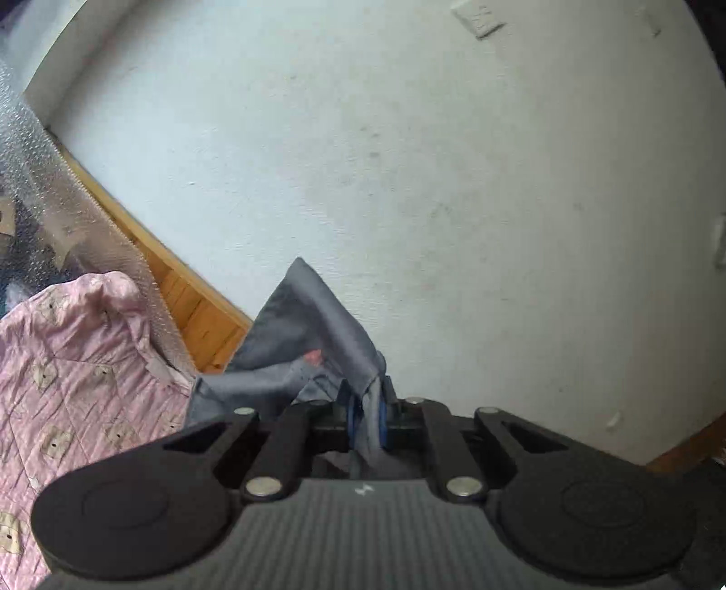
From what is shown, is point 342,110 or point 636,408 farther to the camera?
point 636,408

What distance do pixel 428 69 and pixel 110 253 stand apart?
66.9cm

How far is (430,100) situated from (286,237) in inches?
14.04

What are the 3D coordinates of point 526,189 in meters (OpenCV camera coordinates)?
(0.314, -0.239, 0.588)

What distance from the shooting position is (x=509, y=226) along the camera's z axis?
61.3 cm

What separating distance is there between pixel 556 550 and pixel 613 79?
91.3 cm

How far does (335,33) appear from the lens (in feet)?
1.47

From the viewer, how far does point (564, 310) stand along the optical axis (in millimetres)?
696

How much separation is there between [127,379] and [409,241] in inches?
23.07

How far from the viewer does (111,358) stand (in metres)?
0.49

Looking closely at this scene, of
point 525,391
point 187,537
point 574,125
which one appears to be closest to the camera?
point 187,537

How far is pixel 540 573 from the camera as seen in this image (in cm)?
3.6

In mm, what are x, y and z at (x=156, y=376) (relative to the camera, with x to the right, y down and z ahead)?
(-403, 123, 561)

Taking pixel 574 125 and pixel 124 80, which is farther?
pixel 574 125

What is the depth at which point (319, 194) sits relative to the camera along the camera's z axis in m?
0.56

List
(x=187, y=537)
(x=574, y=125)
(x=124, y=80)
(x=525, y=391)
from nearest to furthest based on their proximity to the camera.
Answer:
(x=187, y=537), (x=124, y=80), (x=574, y=125), (x=525, y=391)

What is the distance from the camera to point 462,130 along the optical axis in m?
0.54

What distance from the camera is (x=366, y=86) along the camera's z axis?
495 mm

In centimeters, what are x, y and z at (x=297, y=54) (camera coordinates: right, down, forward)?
(-11.8, -44.4, 45.7)

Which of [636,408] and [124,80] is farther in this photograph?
[636,408]

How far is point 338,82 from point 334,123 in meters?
0.08

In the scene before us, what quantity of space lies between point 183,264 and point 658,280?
1178mm

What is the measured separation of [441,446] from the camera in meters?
0.07
